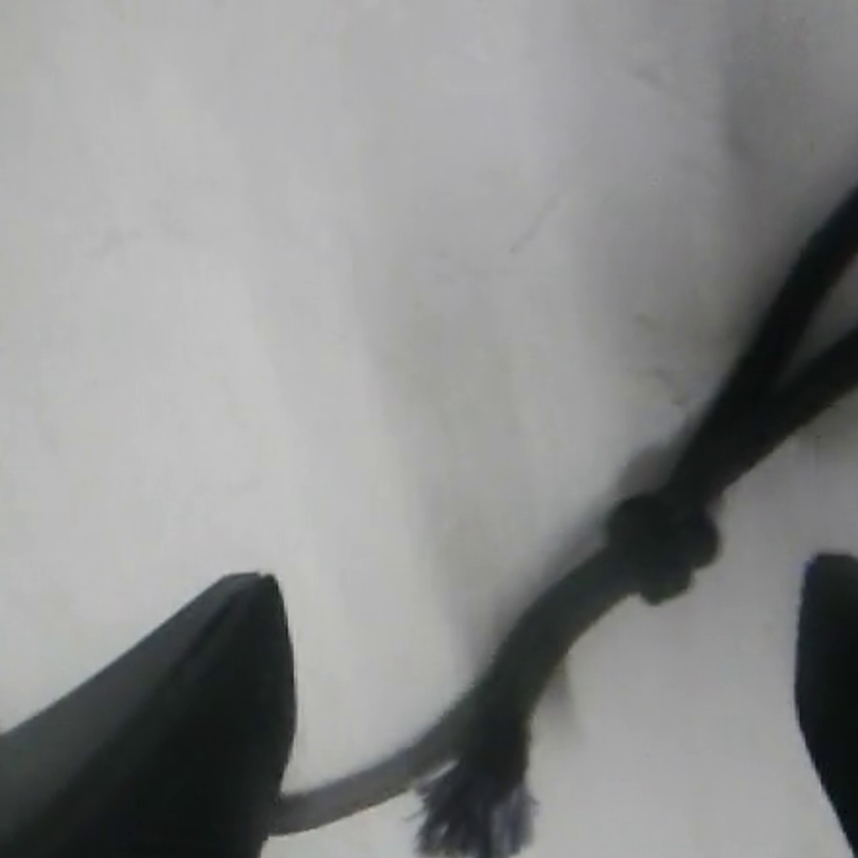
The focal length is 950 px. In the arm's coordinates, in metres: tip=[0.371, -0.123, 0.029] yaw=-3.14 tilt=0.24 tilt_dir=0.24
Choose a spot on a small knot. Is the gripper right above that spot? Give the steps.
Small knot: pixel (658, 547)
Spot straight below the gripper: (614, 481)
Gap right in the image ≈ 0.009 m
Gap up in the image ≈ -0.010 m
Image right, in the arm's axes = (cos(yaw), sin(yaw)) = (cos(-3.14), sin(-3.14)) = (-1.000, -0.002)
Image up, in the arm's axes = (-sin(yaw), cos(yaw)) = (0.002, -1.000)
Move = gap right · image right + gap up · image up = 0.009 · (-1.000, -0.002) + (-0.010) · (0.002, -1.000) = (-0.009, 0.010) m
Target = tip + move = (0.371, -0.123) + (-0.009, 0.010) = (0.362, -0.113) m
Distance to move = √((-0.009)² + 0.010²) = 0.013 m
Lined up (within 0.02 m)? 0.013 < 0.02, so yes
